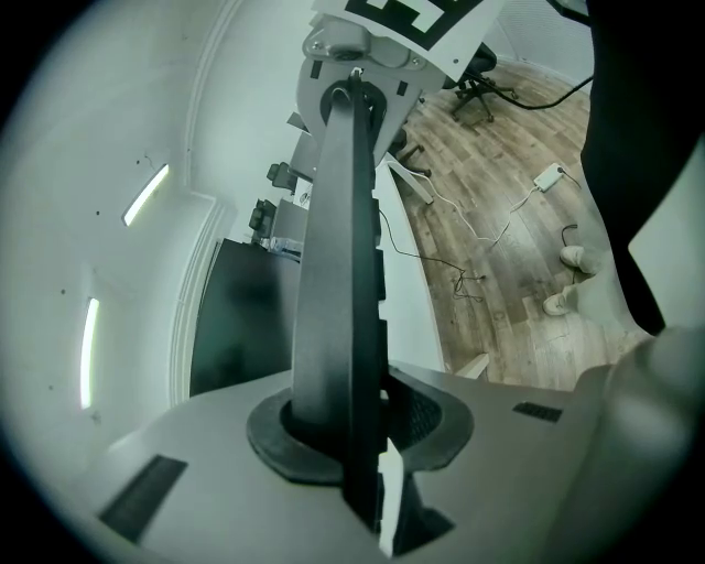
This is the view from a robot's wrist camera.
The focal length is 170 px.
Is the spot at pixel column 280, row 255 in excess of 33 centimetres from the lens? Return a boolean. True
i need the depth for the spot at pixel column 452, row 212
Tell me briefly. Depth: 109.8 centimetres.
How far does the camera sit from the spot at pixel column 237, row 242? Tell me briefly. Maybe 58.6 centimetres.
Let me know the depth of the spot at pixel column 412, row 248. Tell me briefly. 43.4 centimetres, roughly.
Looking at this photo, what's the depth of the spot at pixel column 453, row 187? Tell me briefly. It's 110.0 centimetres away.
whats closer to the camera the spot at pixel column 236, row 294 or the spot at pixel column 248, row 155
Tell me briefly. The spot at pixel column 236, row 294 sits closer.
